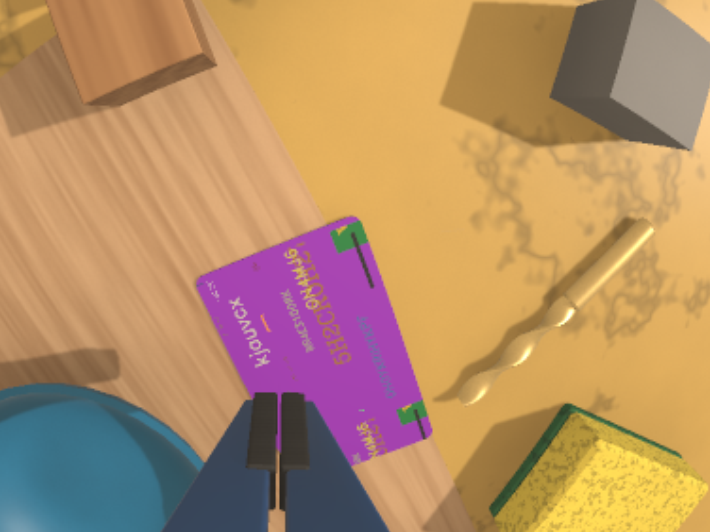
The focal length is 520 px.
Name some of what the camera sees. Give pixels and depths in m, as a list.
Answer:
- sponge (595, 497): 0.169 m
- bowl (68, 483): 0.164 m
- card (321, 336): 0.165 m
- block (129, 27): 0.104 m
- cube (637, 70): 0.122 m

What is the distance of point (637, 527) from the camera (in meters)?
0.18

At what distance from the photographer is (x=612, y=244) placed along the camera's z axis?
0.566 feet

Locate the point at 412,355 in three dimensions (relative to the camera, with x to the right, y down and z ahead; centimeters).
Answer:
(2.0, 3.0, 17.3)

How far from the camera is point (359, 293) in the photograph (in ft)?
0.53

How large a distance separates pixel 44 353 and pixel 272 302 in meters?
0.08

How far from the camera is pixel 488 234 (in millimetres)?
165

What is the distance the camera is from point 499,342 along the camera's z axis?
176mm

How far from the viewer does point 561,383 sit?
0.609 feet

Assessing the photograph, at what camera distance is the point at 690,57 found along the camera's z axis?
0.12 metres

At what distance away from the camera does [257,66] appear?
0.462ft

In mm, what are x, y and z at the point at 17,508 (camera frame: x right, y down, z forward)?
(-130, 93, 157)
